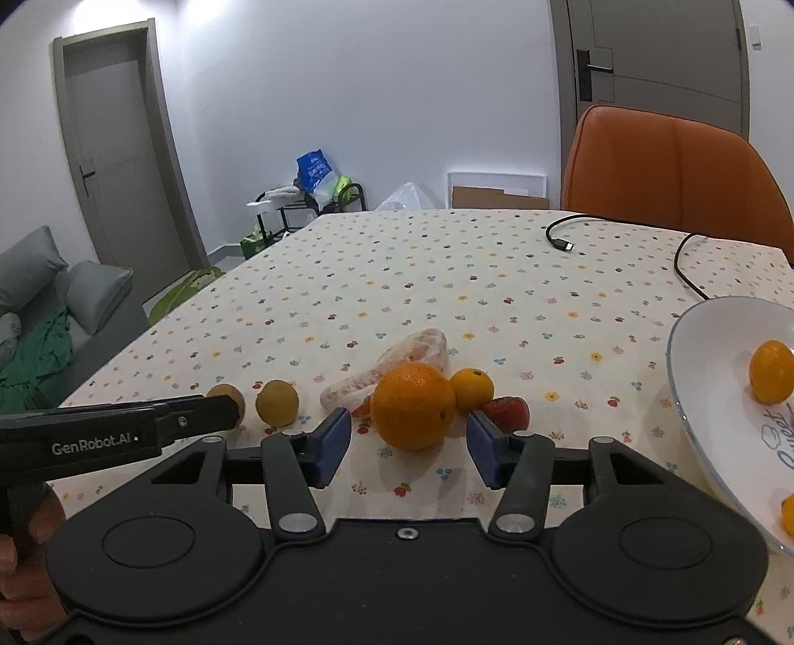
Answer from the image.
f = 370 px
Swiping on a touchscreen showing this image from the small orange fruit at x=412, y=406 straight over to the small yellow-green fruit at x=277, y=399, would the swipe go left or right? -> left
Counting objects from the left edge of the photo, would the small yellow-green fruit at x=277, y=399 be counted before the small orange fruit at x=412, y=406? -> yes
